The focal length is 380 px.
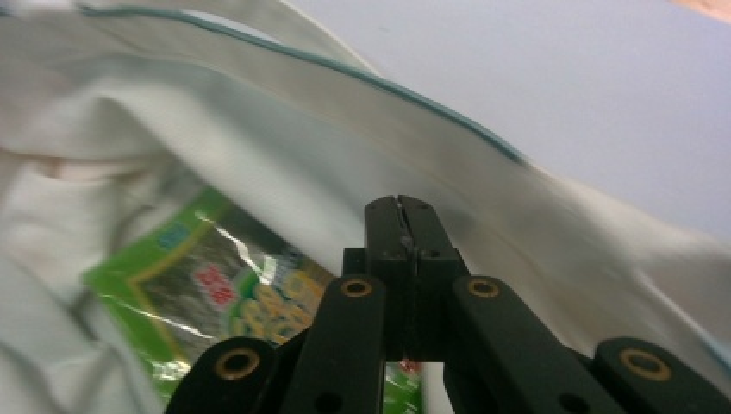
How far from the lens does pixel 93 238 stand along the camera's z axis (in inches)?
6.83

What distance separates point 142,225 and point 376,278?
0.171 meters

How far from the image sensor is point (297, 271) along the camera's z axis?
0.534 ft

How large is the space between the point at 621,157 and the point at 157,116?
0.722 feet

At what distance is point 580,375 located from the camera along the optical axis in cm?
5.0

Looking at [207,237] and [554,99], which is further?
[554,99]

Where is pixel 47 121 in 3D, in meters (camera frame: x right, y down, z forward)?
(-0.137, -0.037, 0.160)

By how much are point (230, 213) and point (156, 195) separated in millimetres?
58

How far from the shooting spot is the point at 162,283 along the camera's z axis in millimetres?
158

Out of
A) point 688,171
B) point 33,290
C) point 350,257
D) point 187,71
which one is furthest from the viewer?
point 688,171

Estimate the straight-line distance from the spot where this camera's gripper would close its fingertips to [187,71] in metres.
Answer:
0.096

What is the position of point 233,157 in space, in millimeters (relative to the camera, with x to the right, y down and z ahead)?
(-49, -18, 139)

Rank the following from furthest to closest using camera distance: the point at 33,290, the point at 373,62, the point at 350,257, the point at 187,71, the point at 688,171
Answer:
1. the point at 373,62
2. the point at 688,171
3. the point at 33,290
4. the point at 187,71
5. the point at 350,257

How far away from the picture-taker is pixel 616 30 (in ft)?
0.766

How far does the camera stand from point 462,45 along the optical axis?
0.788ft

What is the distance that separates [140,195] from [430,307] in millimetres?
175

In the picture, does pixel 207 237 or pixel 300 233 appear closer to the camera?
pixel 300 233

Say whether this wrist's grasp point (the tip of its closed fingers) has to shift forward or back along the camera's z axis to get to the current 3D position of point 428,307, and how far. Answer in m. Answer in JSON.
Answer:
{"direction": "back", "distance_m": 0.035}

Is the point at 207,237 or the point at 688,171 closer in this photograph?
the point at 207,237

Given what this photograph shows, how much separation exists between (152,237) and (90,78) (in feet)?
0.226

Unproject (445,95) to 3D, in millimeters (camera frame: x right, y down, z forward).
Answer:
(48, -66, 224)

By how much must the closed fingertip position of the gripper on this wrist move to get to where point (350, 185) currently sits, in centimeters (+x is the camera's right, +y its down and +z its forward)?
(-1.4, -1.4, 1.6)

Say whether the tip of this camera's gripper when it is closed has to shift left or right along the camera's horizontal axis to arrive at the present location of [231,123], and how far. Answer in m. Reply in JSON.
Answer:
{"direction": "left", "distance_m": 0.057}

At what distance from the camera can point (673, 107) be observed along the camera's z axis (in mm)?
205

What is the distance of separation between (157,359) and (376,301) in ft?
0.398

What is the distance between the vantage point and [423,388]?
12.4 centimetres

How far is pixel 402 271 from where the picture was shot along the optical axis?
7.9cm
